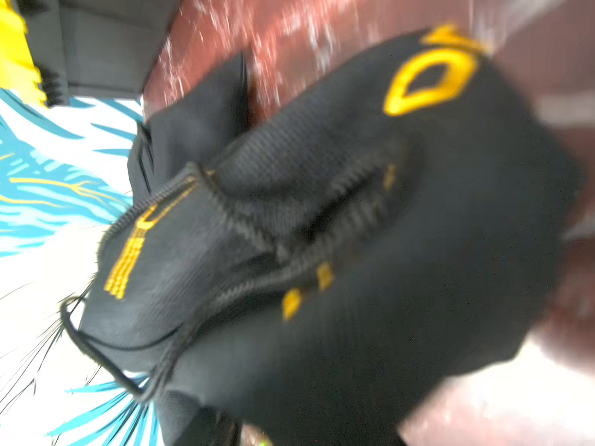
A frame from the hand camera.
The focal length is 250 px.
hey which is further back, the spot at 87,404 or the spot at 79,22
spot at 87,404
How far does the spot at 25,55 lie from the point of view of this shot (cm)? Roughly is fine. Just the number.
25
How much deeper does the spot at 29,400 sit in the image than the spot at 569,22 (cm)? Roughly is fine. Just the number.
34
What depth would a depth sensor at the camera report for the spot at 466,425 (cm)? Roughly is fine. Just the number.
12
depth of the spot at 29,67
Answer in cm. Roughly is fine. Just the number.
27
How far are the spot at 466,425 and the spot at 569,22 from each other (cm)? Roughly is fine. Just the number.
15
